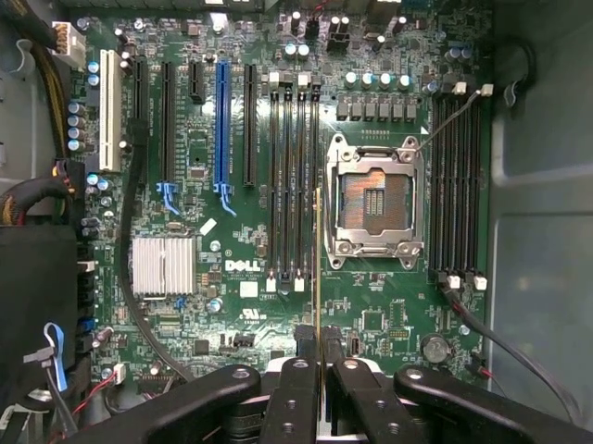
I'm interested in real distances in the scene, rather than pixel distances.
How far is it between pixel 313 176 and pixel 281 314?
0.11 m

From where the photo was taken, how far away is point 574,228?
0.21 m

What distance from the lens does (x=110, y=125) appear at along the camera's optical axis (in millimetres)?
262

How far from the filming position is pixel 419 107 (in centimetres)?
28.2

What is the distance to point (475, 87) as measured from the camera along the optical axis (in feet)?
0.89

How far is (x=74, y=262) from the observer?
0.25 meters

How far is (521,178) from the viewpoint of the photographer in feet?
0.84

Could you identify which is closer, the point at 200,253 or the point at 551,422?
the point at 551,422

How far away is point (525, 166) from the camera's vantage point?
9.91 inches

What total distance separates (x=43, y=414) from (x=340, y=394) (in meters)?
0.25

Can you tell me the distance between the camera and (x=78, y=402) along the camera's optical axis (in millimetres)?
266

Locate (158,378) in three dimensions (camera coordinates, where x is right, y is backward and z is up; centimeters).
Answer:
(-10.5, -27.9, -11.7)

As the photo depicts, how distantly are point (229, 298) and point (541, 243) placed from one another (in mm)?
219

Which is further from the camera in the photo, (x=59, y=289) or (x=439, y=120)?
(x=439, y=120)

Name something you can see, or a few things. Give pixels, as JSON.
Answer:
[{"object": "ram", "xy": [320, 268]}]

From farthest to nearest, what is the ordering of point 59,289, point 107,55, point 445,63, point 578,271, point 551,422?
point 445,63
point 107,55
point 59,289
point 578,271
point 551,422

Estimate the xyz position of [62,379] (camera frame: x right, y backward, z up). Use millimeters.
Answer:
(-124, -192, -82)

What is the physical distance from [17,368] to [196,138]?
183 mm
